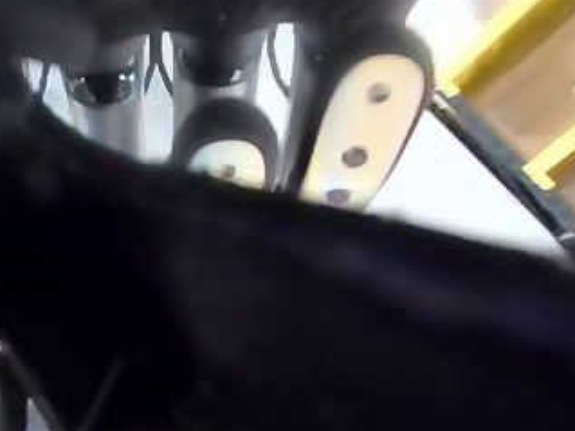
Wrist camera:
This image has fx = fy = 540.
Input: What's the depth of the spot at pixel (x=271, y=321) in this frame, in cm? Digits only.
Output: 7.7
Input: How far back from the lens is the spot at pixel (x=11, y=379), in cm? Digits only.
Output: 9.9
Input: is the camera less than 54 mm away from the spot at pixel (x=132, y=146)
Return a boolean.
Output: False
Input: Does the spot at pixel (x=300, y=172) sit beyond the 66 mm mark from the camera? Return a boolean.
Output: True
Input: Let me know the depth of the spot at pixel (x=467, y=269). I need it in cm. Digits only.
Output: 10.8
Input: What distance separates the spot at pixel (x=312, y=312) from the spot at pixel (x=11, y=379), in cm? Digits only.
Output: 6.5
